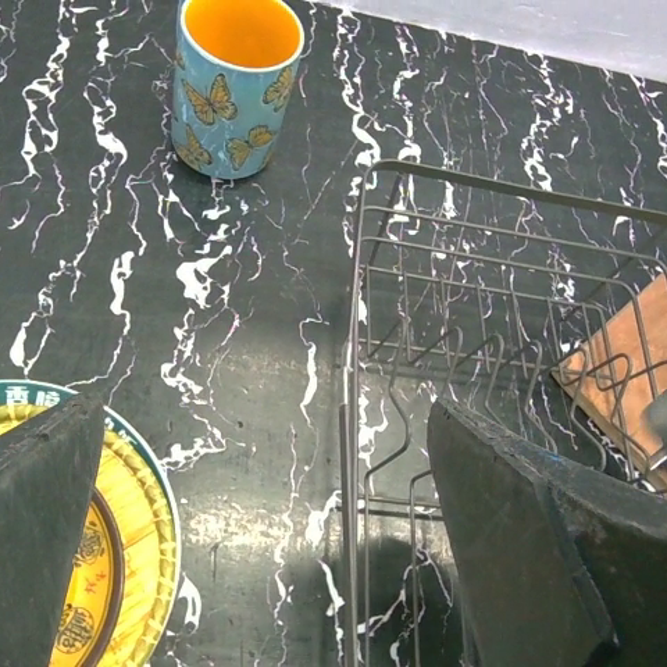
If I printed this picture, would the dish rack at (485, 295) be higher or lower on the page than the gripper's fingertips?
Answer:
higher
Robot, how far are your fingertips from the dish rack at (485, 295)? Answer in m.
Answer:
roughly 0.388 m
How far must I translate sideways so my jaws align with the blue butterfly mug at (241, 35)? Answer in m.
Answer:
left: 0.021 m
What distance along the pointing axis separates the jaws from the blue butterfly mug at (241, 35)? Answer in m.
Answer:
roughly 0.372 m
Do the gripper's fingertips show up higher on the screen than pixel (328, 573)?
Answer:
yes
